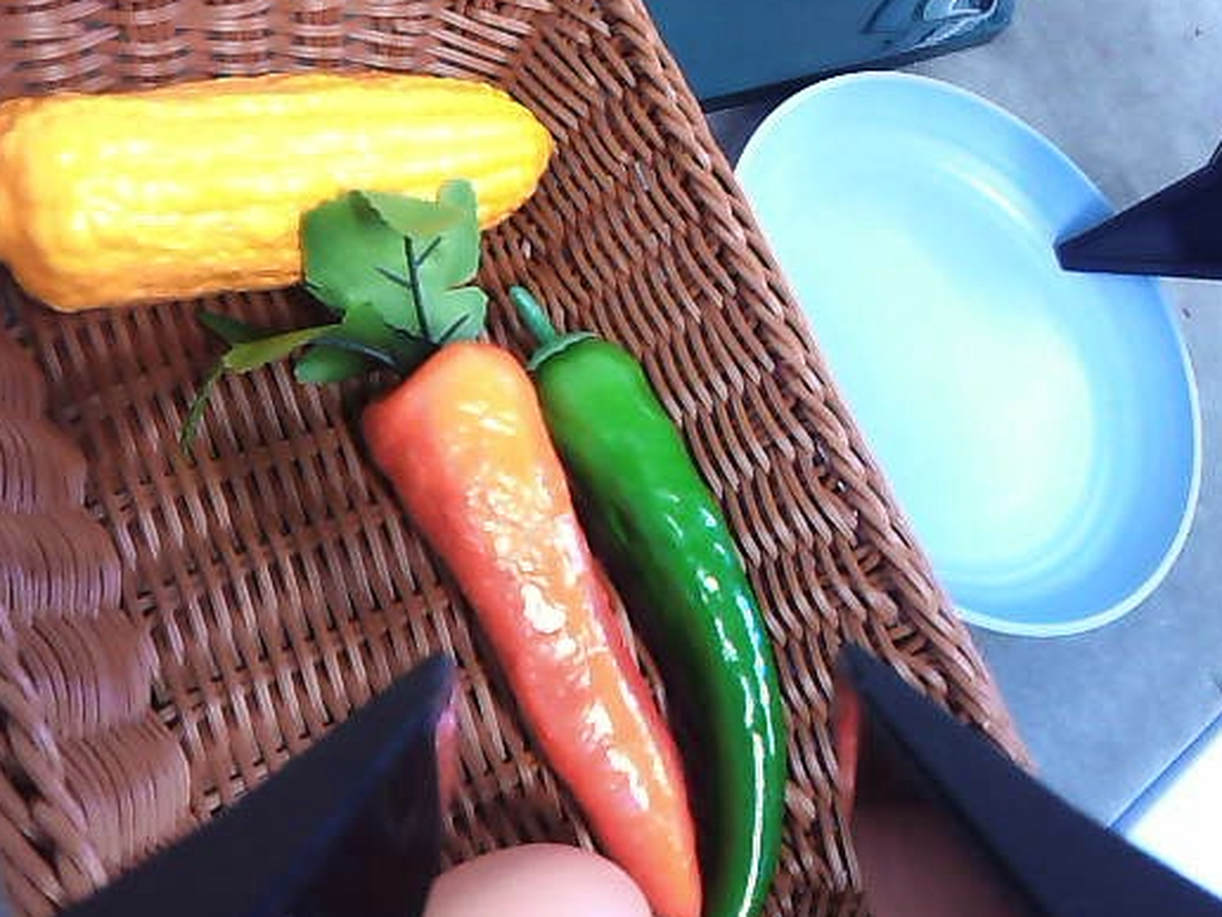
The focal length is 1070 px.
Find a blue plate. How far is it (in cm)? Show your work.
Pixel: (1021, 396)
Edge pixels: (869, 74), (1133, 604)
Span in pixels = sqrt((1133 - 869)**2 + (604 - 74)**2) = 592 px
Physical span ~ 20.5 cm
Depth = focal length * physical span / span in pixels = 1070 * 20.5 / 592 = 37.1 cm
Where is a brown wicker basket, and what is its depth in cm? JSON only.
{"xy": [143, 626], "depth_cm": 23.3}
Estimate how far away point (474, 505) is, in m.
0.24
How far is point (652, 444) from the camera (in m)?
0.27
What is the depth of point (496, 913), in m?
0.21
